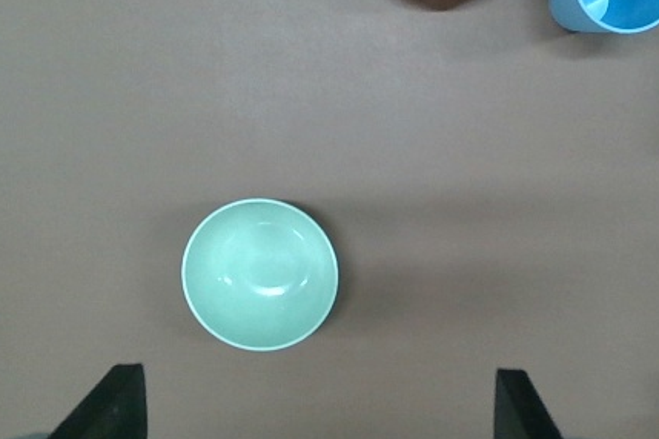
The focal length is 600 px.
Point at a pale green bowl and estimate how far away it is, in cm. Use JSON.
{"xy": [260, 263], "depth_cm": 55.9}
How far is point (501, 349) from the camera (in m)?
0.573
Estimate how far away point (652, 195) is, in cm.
55.7
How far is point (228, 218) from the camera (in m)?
0.530
